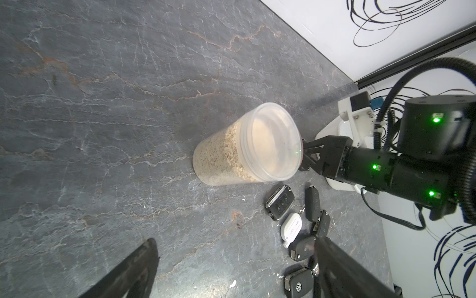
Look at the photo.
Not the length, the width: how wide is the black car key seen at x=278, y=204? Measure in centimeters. 3.6 cm
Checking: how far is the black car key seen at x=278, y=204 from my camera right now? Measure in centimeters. 27.7 cm
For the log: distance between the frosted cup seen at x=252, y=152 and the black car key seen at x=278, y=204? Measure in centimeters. 18.2 cm
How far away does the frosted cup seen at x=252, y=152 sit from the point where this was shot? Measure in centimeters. 12.6 cm
